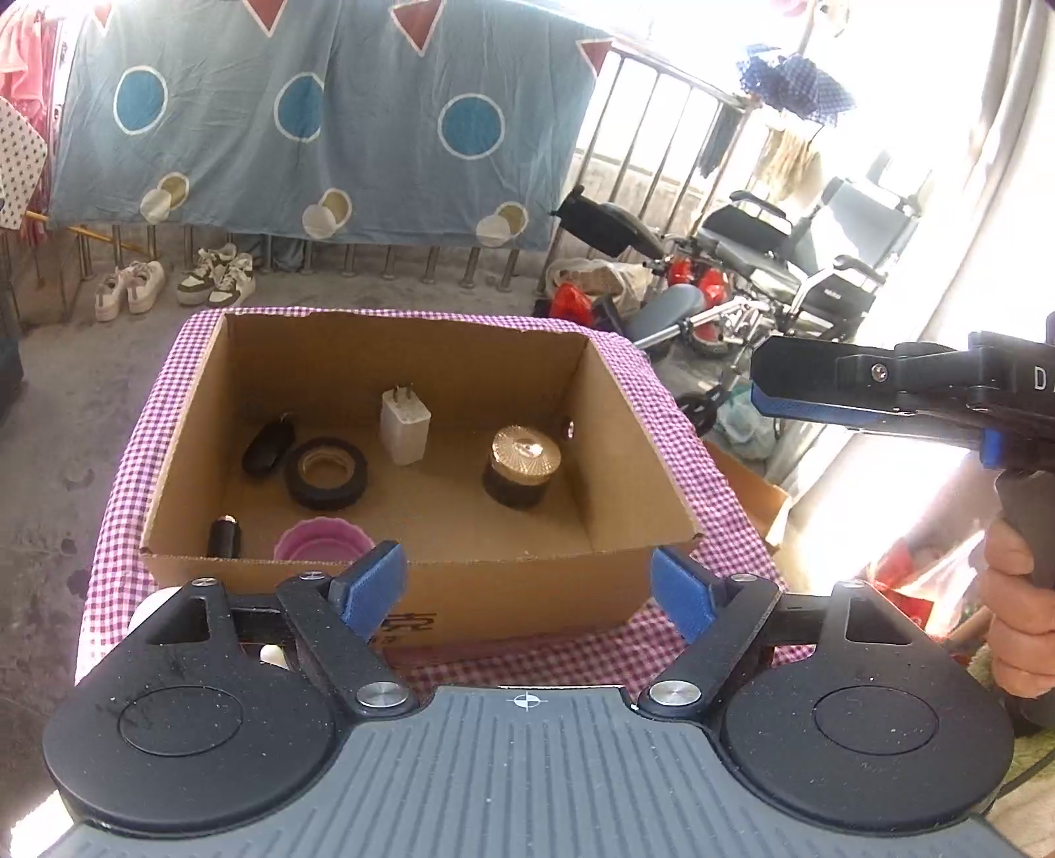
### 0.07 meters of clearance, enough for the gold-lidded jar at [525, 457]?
Yes

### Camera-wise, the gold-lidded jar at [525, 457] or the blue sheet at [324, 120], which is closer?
gold-lidded jar

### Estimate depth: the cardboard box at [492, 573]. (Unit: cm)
23.1

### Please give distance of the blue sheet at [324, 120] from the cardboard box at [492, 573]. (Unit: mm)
1391

